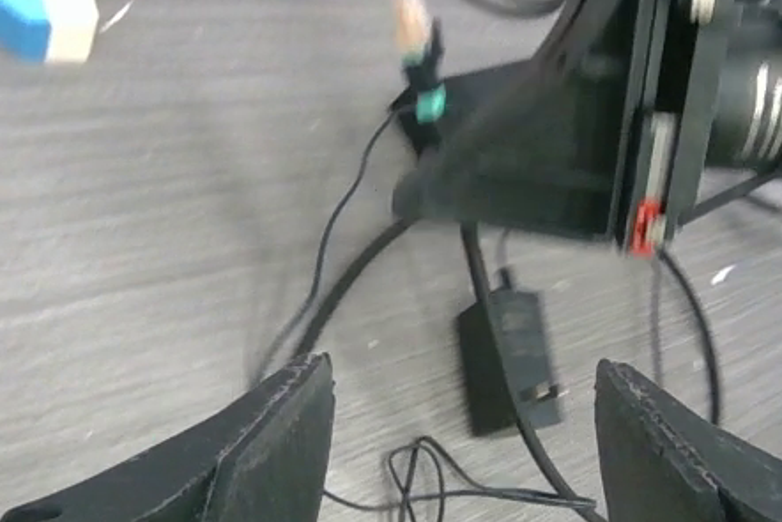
Prompt: The black power adapter at 503,326 — how wide is it in reality? Answer in metres. Leave out the unit.
Response: 0.050

